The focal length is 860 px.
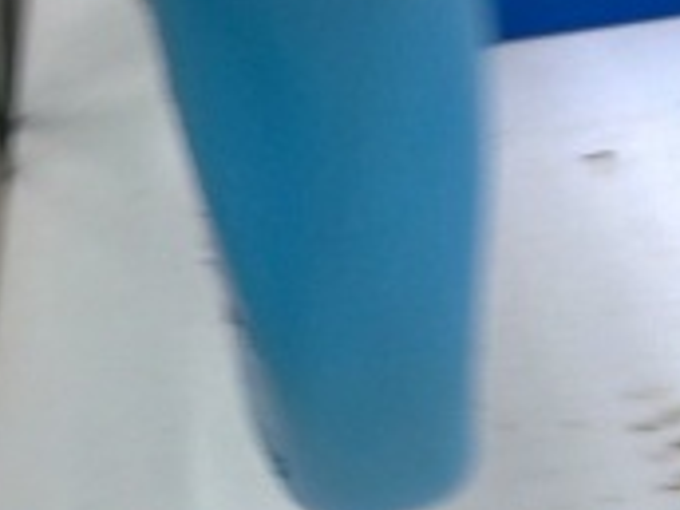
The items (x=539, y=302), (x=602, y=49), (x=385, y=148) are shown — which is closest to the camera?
(x=385, y=148)

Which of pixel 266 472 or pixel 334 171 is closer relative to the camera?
pixel 334 171

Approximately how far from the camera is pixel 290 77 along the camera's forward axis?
0.09 m

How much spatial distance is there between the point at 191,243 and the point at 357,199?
0.27m

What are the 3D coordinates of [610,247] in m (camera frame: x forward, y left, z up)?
(0.345, -0.103, 0.003)

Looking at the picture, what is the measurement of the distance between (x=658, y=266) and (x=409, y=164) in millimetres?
270

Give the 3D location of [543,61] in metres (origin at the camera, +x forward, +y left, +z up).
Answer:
(0.423, -0.095, 0.091)

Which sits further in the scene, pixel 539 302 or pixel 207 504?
pixel 539 302

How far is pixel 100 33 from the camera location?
1.497ft

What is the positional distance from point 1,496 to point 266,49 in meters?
0.25

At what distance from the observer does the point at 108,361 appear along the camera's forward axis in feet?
1.03

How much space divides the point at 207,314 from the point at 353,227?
241 mm

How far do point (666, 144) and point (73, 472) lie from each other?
27.6 centimetres

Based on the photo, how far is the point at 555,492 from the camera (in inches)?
10.97

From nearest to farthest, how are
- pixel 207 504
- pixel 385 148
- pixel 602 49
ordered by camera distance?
pixel 385 148, pixel 207 504, pixel 602 49

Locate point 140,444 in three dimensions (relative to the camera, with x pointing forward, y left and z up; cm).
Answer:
(29.2, 7.0, -6.6)

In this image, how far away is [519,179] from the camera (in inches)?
14.64

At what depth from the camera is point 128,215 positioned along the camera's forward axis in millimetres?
365

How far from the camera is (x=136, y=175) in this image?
0.38m

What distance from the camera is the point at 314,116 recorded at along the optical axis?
0.285 ft

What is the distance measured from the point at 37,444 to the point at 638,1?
1.114 ft

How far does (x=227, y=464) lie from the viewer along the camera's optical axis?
0.938 feet

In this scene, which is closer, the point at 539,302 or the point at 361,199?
the point at 361,199
